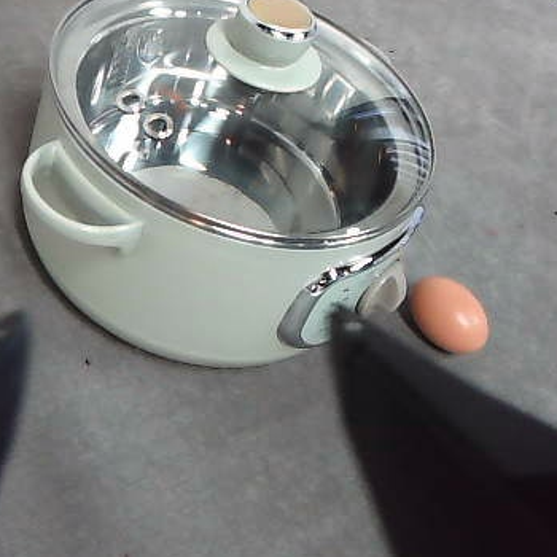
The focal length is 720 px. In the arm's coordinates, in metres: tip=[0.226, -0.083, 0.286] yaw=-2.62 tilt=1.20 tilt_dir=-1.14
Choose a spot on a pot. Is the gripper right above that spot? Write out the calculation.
Pot: at (228, 167)
Going straight down, the gripper lands: below the picture
Offset right in the picture ≈ 0.092 m
Offset up in the picture ≈ 0.330 m
Picture right, in the arm's axes = (cos(yaw), sin(yaw)) = (cos(-2.62), sin(-2.62)) = (-0.867, -0.498)
Picture up, in the arm's axes = (-sin(yaw), cos(yaw)) = (0.498, -0.867)
Move = offset right · picture right + offset up · picture up = 0.092 · (-0.867, -0.498) + 0.330 · (0.498, -0.867) = (0.085, -0.332) m
Goal = tip + move = (0.226, -0.083) + (0.085, -0.332) = (0.311, -0.415) m
Distance to move = √(0.085² + (-0.332)²) = 0.343 m
Lined up (within 0.02 m)? 0.343 ≥ 0.02, so no
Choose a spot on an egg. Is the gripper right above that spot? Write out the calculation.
Egg: at (451, 319)
Going straight down, the gripper lands: below the picture
Offset right in the picture ≈ 0.248 m
Offset up in the picture ≈ 0.227 m
Picture right, in the arm's axes = (cos(yaw), sin(yaw)) = (cos(-2.62), sin(-2.62)) = (-0.867, -0.498)
Picture up, in the arm's axes = (-sin(yaw), cos(yaw)) = (0.498, -0.867)
Move = offset right · picture right + offset up · picture up = 0.248 · (-0.867, -0.498) + 0.227 · (0.498, -0.867) = (-0.102, -0.320) m
Goal = tip + move = (0.226, -0.083) + (-0.102, -0.320) = (0.124, -0.403) m
Distance to move = √((-0.102)² + (-0.320)²) = 0.336 m
Lined up (within 0.02 m)? 0.336 ≥ 0.02, so no
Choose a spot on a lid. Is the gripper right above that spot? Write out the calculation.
Lid: at (242, 113)
Going straight down, the gripper lands: below the picture
Offset right in the picture ≈ 0.089 m
Offset up in the picture ≈ 0.336 m
Picture right, in the arm's axes = (cos(yaw), sin(yaw)) = (cos(-2.62), sin(-2.62)) = (-0.867, -0.498)
Picture up, in the arm's axes = (-sin(yaw), cos(yaw)) = (0.498, -0.867)
Move = offset right · picture right + offset up · picture up = 0.089 · (-0.867, -0.498) + 0.336 · (0.498, -0.867) = (0.090, -0.336) m
Goal = tip + move = (0.226, -0.083) + (0.090, -0.336) = (0.316, -0.419) m
Distance to move = √(0.090² + (-0.336)²) = 0.348 m
Lined up (within 0.02 m)? 0.348 ≥ 0.02, so no
